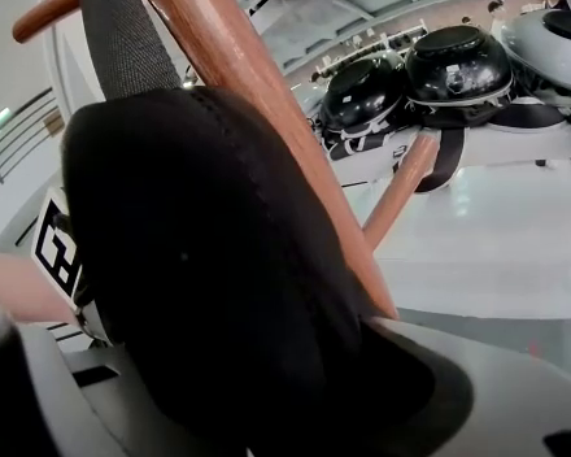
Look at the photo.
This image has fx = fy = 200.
shallower of pixel x=456, y=268 and pixel x=461, y=205 = pixel x=456, y=268
point-to-point distance the pole @ x=235, y=56–pixel x=305, y=149 (cm) = 5
sensor-to-pole @ x=235, y=56 distance (cm) = 6
estimated depth of pixel x=322, y=308 (cm) = 7
camera distance pixel x=473, y=279 minus pixel x=305, y=149 (cm) = 35
depth of pixel x=441, y=86 (cm) = 28
pixel x=361, y=201 range from camera (cm) = 106
